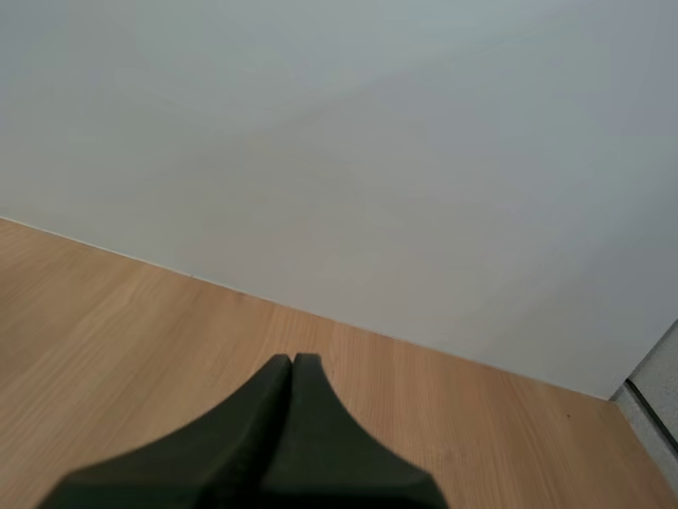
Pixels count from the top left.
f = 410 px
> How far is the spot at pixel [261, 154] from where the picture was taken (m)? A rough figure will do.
0.46 metres.
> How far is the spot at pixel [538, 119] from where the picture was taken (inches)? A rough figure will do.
16 inches.
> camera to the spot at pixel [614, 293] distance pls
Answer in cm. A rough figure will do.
50 centimetres.
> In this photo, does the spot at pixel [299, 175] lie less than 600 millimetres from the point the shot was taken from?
Yes.
